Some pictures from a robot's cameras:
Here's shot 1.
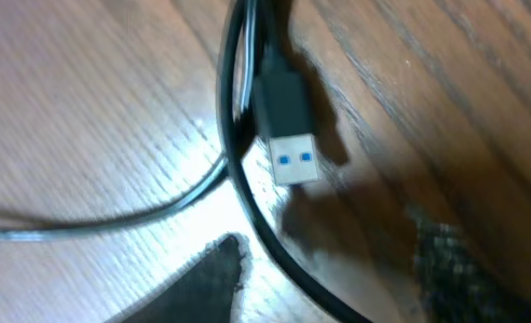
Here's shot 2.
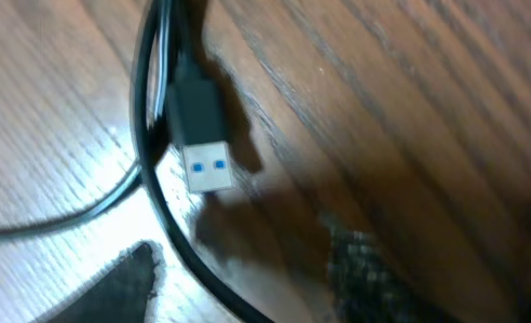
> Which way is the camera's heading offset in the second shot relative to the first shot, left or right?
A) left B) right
B)
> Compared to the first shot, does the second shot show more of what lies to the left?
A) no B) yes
A)
